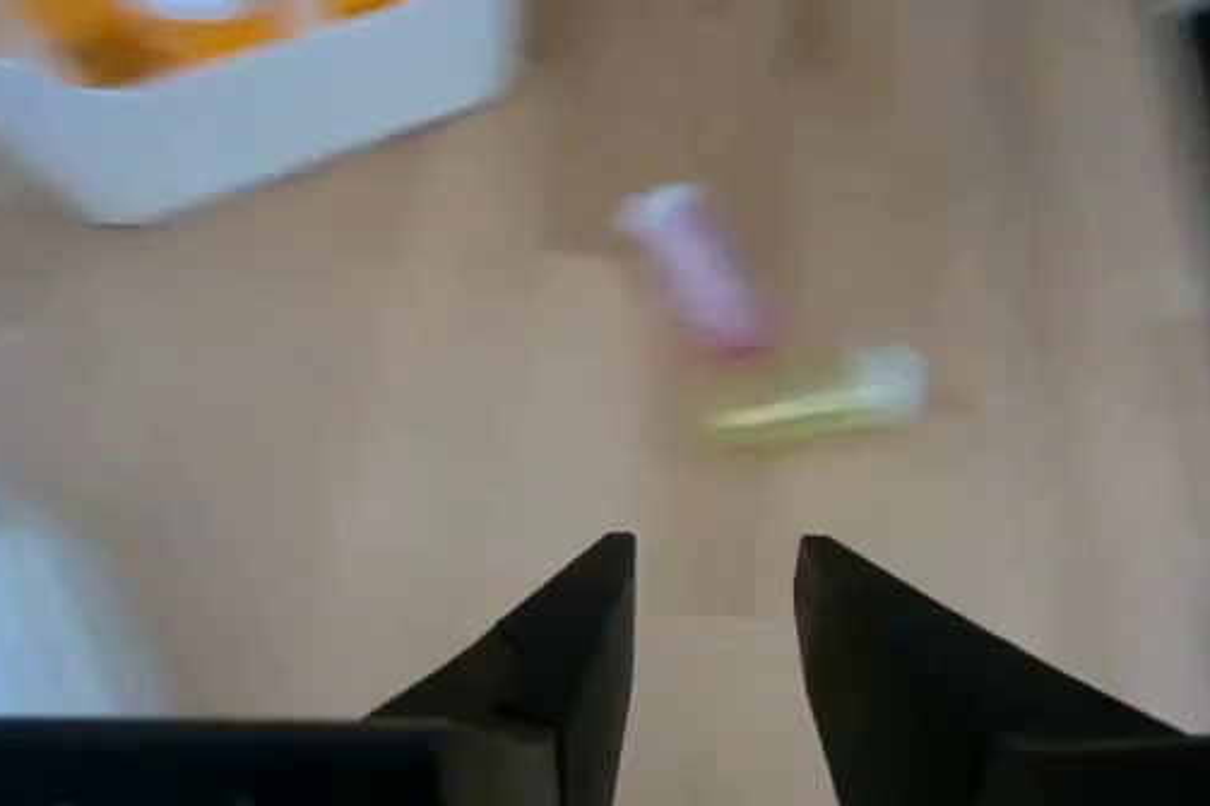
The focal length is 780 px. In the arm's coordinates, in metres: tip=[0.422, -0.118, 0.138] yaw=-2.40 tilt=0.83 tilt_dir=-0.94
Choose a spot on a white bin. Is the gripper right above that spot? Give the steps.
White bin: pixel (145, 147)
Where the gripper would land: (628, 716)
Gap right in the picture: about -0.170 m
Gap up in the picture: about 0.174 m
Picture right, in the arm's axes = (cos(yaw), sin(yaw)) = (cos(-2.40), sin(-2.40)) = (-0.737, -0.675)
Picture up, in the arm's axes = (-sin(yaw), cos(yaw)) = (0.675, -0.737)
Move = gap right * picture right + gap up * picture up = -0.170 * (-0.737, -0.675) + 0.174 * (0.675, -0.737) = (0.243, -0.013) m
Goal = tip + move = (0.422, -0.118) + (0.243, -0.013) = (0.665, -0.131) m
Distance to move = sqrt(0.243^2 + (-0.013)^2) = 0.243 m
Lined up (within 0.02 m)? 0.243 >= 0.02, so no
